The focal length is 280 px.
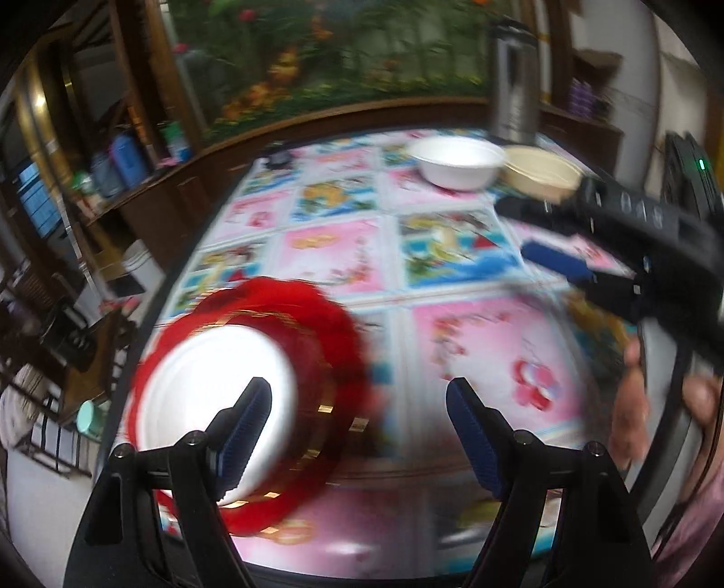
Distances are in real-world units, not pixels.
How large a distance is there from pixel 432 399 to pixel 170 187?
5.008ft

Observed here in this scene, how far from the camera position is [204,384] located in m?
0.180

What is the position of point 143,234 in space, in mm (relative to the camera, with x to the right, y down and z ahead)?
(-1287, -429, 1258)

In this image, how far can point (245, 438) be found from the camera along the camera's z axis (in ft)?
0.268

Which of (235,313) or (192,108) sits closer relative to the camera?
(235,313)

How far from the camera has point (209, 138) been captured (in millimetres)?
1100

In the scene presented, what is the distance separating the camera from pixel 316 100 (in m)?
1.041

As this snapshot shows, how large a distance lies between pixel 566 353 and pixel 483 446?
167 millimetres

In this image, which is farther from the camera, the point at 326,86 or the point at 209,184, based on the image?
the point at 209,184

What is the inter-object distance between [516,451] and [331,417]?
143 mm

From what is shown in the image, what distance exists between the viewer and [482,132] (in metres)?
0.534

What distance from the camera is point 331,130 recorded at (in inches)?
43.55

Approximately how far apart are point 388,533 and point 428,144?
477 mm

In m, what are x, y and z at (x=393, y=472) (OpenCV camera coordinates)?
(0.022, 0.104, 0.153)

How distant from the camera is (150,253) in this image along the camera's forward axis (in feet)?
4.510

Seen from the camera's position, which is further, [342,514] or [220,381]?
[220,381]

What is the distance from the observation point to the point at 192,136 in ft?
3.410

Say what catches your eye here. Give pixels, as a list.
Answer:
- steel thermos (514, 86)
- white plastic bowl (457, 163)
